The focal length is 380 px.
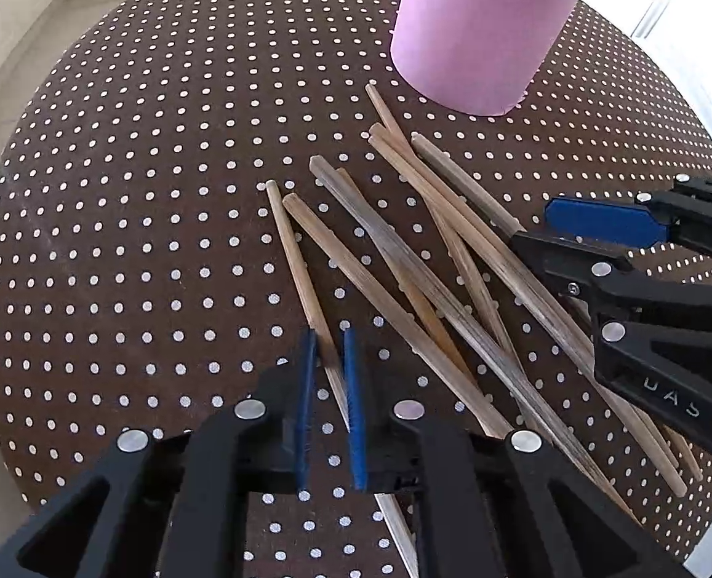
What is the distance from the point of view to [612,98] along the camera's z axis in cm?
19.9

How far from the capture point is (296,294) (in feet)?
0.435

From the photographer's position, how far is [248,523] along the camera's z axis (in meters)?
0.107

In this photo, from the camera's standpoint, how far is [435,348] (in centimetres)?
13.1

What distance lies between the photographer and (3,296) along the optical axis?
11.2 centimetres

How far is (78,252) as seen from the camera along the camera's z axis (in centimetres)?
12.4

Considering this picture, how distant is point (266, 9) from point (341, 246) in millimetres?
162

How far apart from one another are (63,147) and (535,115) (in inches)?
9.72

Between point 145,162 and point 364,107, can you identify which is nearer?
point 145,162

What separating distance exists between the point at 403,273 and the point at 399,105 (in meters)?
0.084

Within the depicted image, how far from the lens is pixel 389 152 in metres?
0.148

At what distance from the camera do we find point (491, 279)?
144 mm

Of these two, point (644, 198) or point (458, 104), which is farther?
point (458, 104)

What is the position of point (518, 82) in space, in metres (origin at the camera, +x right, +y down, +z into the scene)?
(0.081, -0.096, 0.153)

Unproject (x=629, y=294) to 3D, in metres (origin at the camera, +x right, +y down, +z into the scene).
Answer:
(0.083, 0.004, 0.094)

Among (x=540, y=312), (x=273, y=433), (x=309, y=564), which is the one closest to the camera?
(x=273, y=433)

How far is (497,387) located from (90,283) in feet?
0.522

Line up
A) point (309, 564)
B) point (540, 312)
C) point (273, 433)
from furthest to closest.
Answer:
1. point (540, 312)
2. point (309, 564)
3. point (273, 433)

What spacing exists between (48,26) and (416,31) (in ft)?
6.382

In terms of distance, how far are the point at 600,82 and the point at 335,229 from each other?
230mm

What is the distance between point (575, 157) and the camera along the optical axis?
17.4 cm

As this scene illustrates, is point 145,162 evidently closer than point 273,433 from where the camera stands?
No

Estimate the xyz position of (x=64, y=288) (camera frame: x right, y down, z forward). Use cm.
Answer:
(-11.4, 0.3, 11.9)
